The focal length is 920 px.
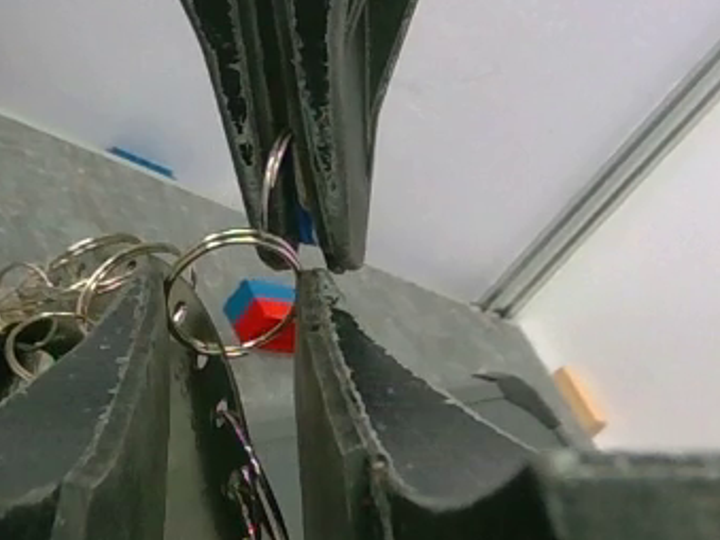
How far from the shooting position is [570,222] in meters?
1.03

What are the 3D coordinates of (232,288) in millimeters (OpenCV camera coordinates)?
(-100, 13, 705)

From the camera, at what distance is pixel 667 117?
38.40 inches

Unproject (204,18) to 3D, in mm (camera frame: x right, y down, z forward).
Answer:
(-23, -37, 130)

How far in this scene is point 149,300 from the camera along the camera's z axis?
0.12 meters

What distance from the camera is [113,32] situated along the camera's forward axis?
2.450 feet

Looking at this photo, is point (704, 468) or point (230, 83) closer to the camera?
point (704, 468)

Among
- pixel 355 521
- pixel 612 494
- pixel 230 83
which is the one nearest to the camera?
pixel 612 494

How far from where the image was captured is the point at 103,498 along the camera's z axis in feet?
0.25

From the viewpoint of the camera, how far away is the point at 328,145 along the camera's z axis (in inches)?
5.44

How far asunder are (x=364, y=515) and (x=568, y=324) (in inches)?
38.59

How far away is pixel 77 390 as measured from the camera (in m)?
0.09

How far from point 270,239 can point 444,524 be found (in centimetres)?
10.4

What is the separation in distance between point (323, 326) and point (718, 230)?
2.885ft

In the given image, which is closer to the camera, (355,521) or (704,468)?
(704,468)

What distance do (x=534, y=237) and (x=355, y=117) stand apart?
3.043ft

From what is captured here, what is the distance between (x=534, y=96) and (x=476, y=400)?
1.494 feet

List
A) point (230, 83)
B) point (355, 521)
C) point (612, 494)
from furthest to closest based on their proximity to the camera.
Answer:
point (230, 83)
point (355, 521)
point (612, 494)

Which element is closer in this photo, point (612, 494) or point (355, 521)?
point (612, 494)

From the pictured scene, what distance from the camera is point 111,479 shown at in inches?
3.19

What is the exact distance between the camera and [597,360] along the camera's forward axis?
0.98m

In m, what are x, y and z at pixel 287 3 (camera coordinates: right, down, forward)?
(-0.010, -0.038, 0.127)

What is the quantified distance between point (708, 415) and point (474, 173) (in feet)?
1.02
